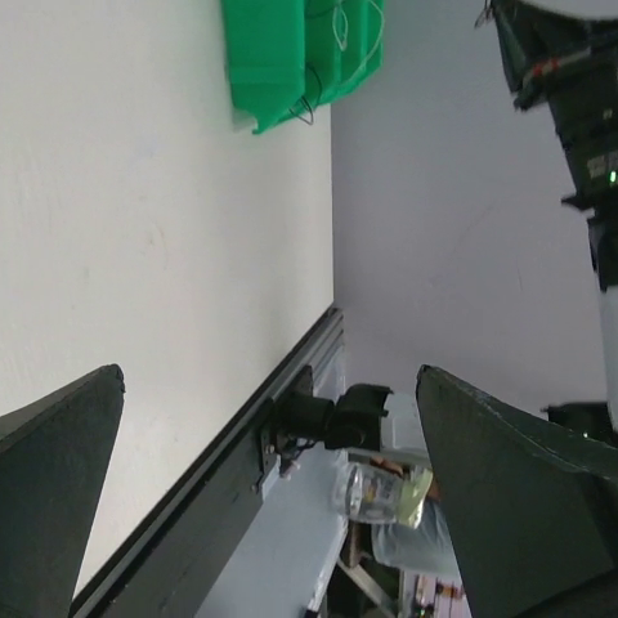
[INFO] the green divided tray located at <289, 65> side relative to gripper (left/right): Right
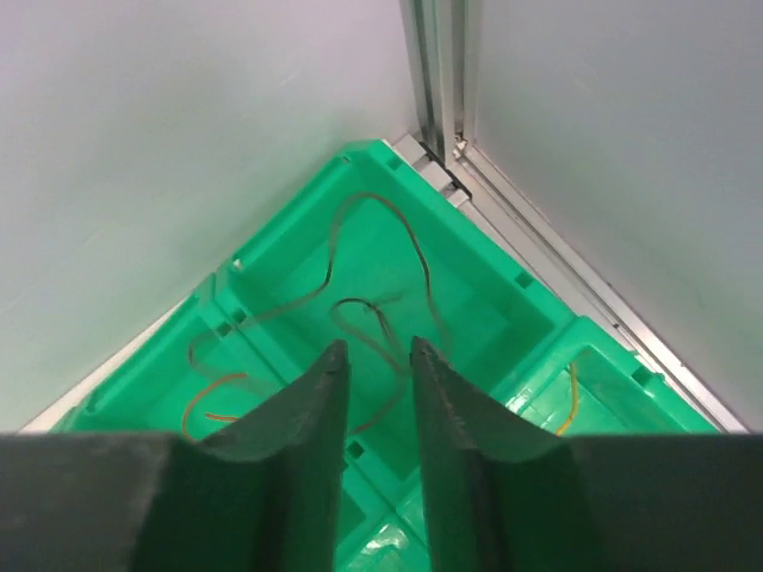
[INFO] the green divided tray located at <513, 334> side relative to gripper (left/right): Right
